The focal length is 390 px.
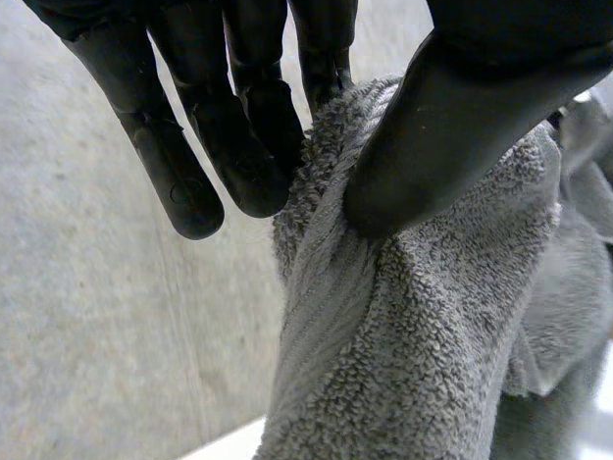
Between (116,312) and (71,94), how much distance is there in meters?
0.35

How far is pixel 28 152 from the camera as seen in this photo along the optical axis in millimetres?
571

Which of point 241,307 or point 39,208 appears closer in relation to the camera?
point 39,208

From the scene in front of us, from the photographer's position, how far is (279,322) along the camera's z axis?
763 mm

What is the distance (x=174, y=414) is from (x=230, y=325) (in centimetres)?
17.1

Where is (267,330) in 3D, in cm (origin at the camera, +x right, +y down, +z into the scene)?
(-7.6, 19.5, 74.7)

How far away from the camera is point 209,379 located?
675mm

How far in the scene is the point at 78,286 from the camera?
58.6 cm

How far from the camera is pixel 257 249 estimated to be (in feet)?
2.48

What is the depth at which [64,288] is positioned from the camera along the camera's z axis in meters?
0.57

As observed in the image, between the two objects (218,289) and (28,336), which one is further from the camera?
(218,289)

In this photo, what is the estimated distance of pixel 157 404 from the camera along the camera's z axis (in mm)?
624

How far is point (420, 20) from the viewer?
3.523 ft

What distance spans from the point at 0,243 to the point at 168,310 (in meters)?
0.26

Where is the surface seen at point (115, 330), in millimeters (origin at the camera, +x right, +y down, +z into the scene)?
(-302, 158, 606)

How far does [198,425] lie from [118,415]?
0.13m

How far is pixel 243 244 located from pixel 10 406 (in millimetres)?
417

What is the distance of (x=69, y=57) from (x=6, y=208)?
0.853 feet

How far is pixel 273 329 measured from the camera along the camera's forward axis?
2.472 feet

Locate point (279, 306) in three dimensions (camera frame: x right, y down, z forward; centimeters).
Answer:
(-5.5, 15.2, 76.6)
